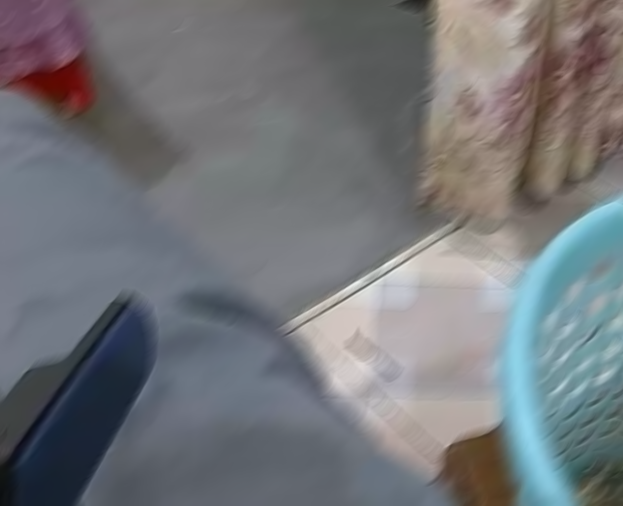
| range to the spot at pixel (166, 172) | 116.8cm |
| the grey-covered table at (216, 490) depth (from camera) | 18.6cm |
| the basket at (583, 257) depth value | 24.9cm |
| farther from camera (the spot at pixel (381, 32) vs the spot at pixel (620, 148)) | The spot at pixel (381, 32) |
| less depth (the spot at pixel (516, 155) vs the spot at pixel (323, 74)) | The spot at pixel (516, 155) |
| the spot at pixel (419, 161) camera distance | 114.1cm |
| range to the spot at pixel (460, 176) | 85.9cm |
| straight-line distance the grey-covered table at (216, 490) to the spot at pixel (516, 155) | 74.3cm |
